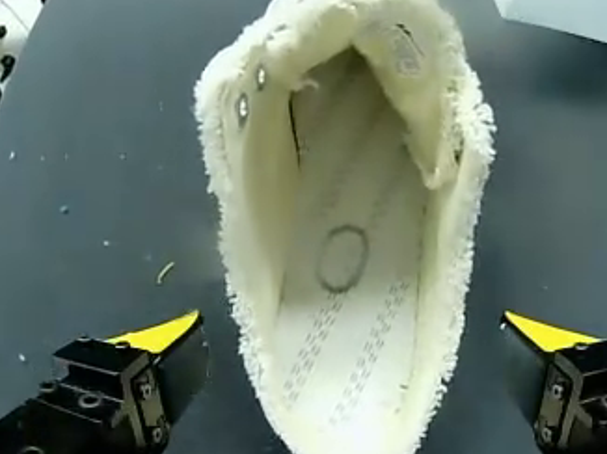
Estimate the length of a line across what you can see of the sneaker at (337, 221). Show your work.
Real span ≈ 8.0 cm
Edge pixels: (219, 243), (481, 196)
Apparent span = √((481 − 219)² + (243 − 196)²) = 266 px
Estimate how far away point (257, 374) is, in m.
0.116
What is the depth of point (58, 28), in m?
0.218
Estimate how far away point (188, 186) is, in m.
0.189
